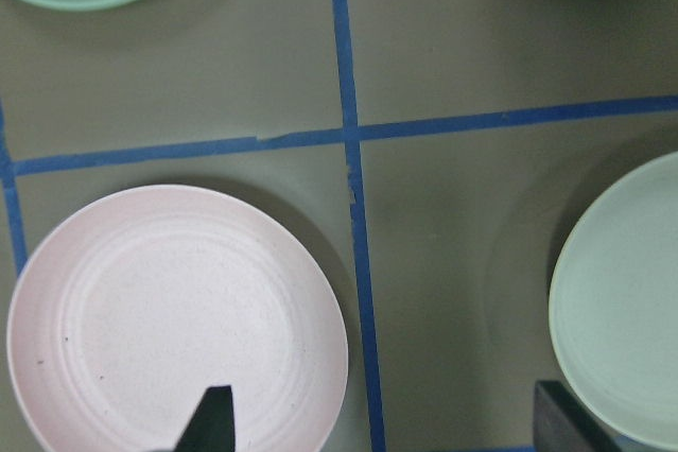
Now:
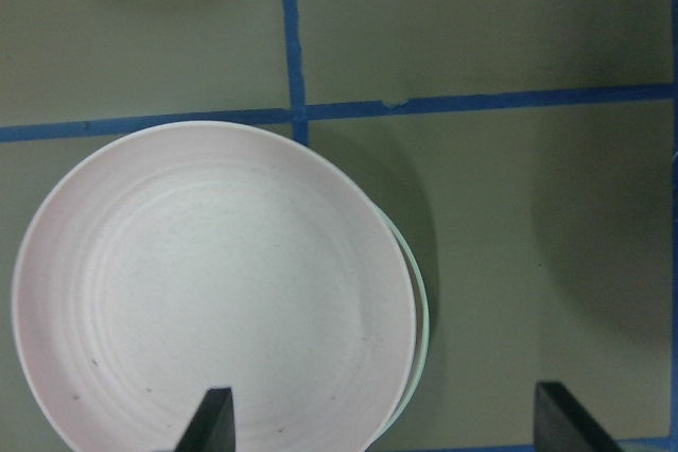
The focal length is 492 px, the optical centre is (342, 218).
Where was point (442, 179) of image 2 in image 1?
out of view
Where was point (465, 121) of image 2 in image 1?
out of view
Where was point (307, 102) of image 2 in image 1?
out of view
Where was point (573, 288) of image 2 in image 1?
out of view
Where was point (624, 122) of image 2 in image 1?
out of view
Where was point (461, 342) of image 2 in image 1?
out of view
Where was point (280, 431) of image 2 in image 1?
out of view
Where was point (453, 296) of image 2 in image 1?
out of view
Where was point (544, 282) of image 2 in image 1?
out of view
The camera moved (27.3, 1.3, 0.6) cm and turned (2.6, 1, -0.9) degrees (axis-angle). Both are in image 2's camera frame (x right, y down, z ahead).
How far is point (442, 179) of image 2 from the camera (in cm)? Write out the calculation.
In image 1: out of view, so can't triangulate
Depth by eye ≈ 32.1 cm
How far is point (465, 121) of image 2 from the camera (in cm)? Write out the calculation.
In image 1: out of view, so can't triangulate
Depth by eye ≈ 31.7 cm
